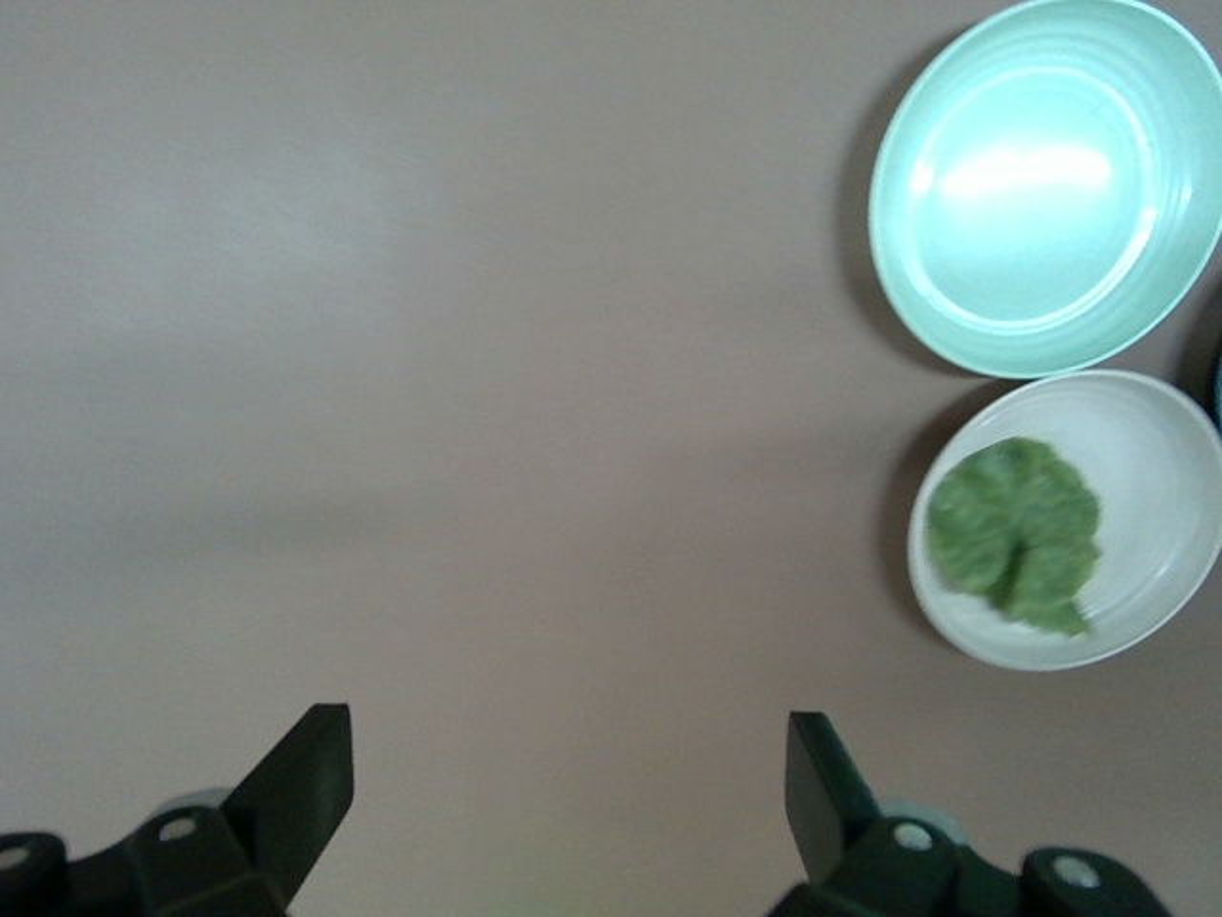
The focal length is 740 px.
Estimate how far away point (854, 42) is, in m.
0.403
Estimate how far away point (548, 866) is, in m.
0.560
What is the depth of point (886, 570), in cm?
49.4
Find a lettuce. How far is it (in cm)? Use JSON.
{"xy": [1018, 532], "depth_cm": 46.7}
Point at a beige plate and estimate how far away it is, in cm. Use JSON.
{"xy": [1144, 480], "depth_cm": 46.7}
